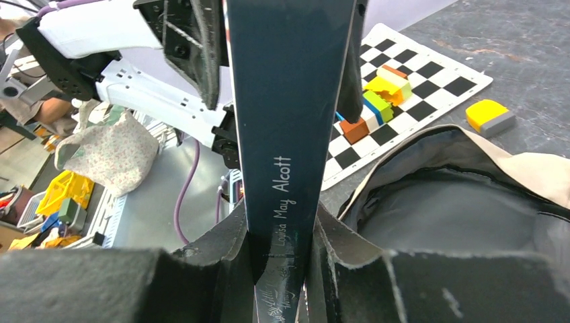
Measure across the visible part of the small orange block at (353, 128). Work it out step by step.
Real size ~ 4.0 cm
Edges: (344, 133), (365, 124)
Size in pixels = sqrt((365 - 344)**2 + (133 - 124)**2) = 23 px
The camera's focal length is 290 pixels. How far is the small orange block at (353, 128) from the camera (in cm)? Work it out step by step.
Distance = focal length * real size / size in pixels = 290 * 4.0 / 23 = 50.4 cm
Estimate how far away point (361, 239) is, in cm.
8.6
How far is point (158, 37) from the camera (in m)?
0.32
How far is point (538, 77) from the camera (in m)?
0.43
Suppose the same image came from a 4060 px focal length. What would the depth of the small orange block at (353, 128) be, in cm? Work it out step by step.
Distance = focal length * real size / size in pixels = 4060 * 4.0 / 23 = 706.1 cm
